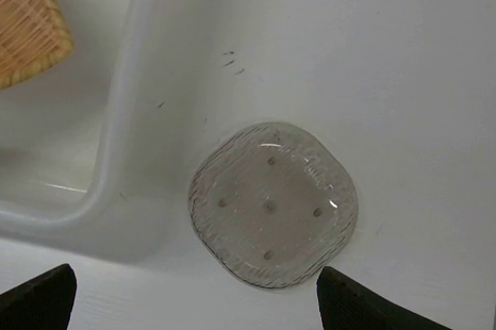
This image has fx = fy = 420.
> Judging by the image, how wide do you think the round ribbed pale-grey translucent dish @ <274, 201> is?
about 149 mm
